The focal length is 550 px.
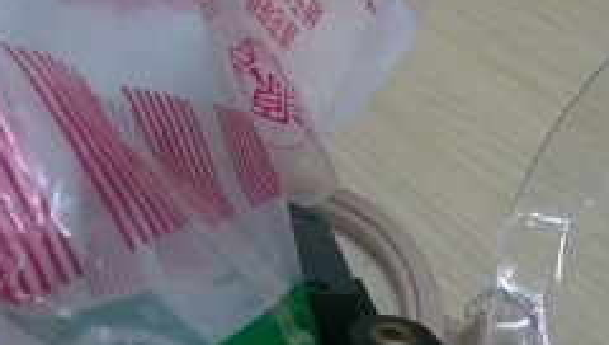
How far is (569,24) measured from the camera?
409 millimetres

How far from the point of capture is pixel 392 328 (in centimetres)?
7.7

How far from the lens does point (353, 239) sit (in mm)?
155

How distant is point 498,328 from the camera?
0.118 m

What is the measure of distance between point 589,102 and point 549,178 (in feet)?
0.055

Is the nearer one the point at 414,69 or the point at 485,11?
the point at 414,69

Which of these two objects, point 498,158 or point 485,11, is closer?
point 498,158

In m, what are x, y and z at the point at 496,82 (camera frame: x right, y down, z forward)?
(0.113, -0.054, 0.357)

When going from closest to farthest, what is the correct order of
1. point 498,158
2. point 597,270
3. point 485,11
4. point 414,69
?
point 597,270, point 498,158, point 414,69, point 485,11

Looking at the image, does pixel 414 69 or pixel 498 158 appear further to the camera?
pixel 414 69

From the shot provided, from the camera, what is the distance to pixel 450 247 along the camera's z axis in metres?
0.268

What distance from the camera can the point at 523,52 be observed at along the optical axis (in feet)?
1.251

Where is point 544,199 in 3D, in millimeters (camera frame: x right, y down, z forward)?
(50, 6, 125)

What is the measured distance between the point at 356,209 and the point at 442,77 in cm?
22.3

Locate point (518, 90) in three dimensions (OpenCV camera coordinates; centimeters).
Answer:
(12.5, -4.8, 35.4)

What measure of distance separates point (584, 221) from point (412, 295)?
0.041m

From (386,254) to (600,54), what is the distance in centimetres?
30.4

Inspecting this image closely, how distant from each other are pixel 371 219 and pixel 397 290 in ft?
0.068

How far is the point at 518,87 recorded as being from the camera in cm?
35.6

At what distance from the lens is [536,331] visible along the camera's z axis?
0.120 meters

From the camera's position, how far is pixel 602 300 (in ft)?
0.845

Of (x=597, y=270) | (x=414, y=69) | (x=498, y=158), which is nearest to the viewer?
(x=597, y=270)

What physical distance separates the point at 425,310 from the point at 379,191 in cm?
15.2
